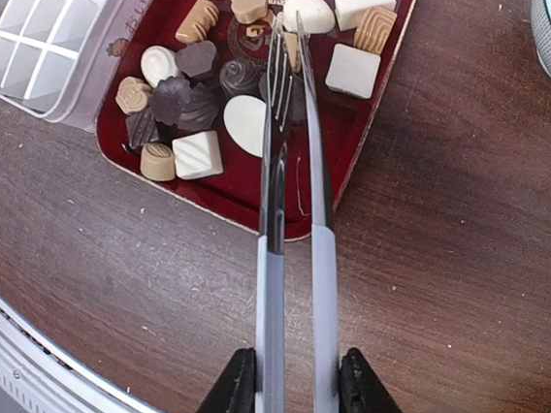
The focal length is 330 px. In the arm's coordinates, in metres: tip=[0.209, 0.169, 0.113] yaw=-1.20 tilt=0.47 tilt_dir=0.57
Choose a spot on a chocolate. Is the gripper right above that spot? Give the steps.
Chocolate: at (196, 60)
Spot straight below the gripper: (298, 362)
Gap right in the picture ≈ -0.069 m
Gap up in the picture ≈ 0.137 m
Picture right, in the arm's axes = (cos(yaw), sin(yaw)) = (cos(-1.20), sin(-1.20)) = (0.362, -0.932)
Picture up, in the arm's axes = (-sin(yaw), cos(yaw)) = (0.932, 0.362)
Move = gap right × picture right + gap up × picture up = -0.069 × (0.362, -0.932) + 0.137 × (0.932, 0.362) = (0.103, 0.114) m
Goal = tip + move = (0.209, 0.169) + (0.103, 0.114) = (0.312, 0.283) m
Distance to move = √(0.103² + 0.114²) = 0.154 m
Lined up (within 0.02 m)? 0.154 ≥ 0.02, so no
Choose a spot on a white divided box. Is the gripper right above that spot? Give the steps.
White divided box: at (39, 12)
Spot straight below the gripper: (298, 362)
Gap right in the picture ≈ -0.199 m
Gap up in the picture ≈ 0.193 m
Picture right, in the arm's axes = (cos(yaw), sin(yaw)) = (cos(-1.20), sin(-1.20)) = (0.362, -0.932)
Picture up, in the arm's axes = (-sin(yaw), cos(yaw)) = (0.932, 0.362)
Move = gap right × picture right + gap up × picture up = -0.199 × (0.362, -0.932) + 0.193 × (0.932, 0.362) = (0.108, 0.255) m
Goal = tip + move = (0.209, 0.169) + (0.108, 0.255) = (0.317, 0.424) m
Distance to move = √(0.108² + 0.255²) = 0.277 m
Lined up (within 0.02 m)? 0.277 ≥ 0.02, so no
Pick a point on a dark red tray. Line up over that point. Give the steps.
Dark red tray: at (231, 194)
Spot straight below the gripper: (298, 362)
Gap right in the picture ≈ -0.050 m
Gap up in the picture ≈ 0.055 m
Picture right, in the arm's axes = (cos(yaw), sin(yaw)) = (cos(-1.20), sin(-1.20)) = (0.362, -0.932)
Picture up, in the arm's axes = (-sin(yaw), cos(yaw)) = (0.932, 0.362)
Move = gap right × picture right + gap up × picture up = -0.050 × (0.362, -0.932) + 0.055 × (0.932, 0.362) = (0.033, 0.067) m
Goal = tip + move = (0.209, 0.169) + (0.033, 0.067) = (0.242, 0.236) m
Distance to move = √(0.033² + 0.067²) = 0.075 m
Lined up already (within 0.02 m)? 0.075 ≥ 0.02, so no
